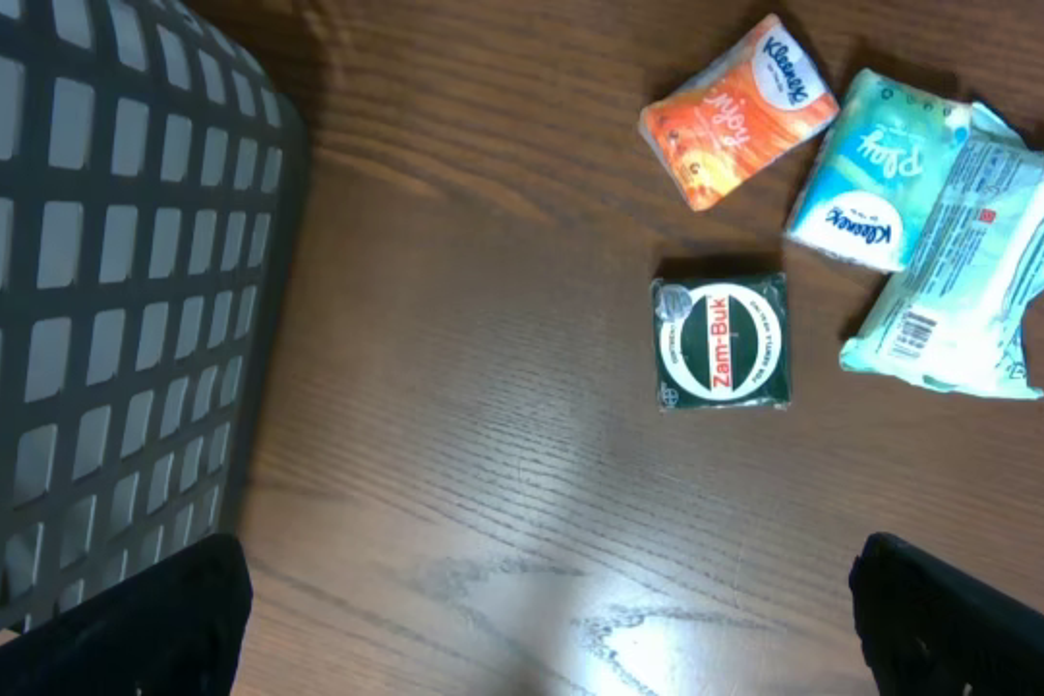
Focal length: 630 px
1. Need to know how long the orange Kleenex pack located at x=753, y=107 is before moving on. Use cm. Leave out the unit.
7.4
2. What's the actual width across the green Zam-Buk box in cm? Leave out the unit.
6.0
3. Set the gripper width for the orange Kleenex pack located at x=753, y=107: how wide is it in cm? Leave out the unit.
4.8
4. How much distance lies between the green Zam-Buk box located at x=722, y=318 and the white-green pack located at x=1023, y=213, point to point in cm? Leave out the unit.
12.6
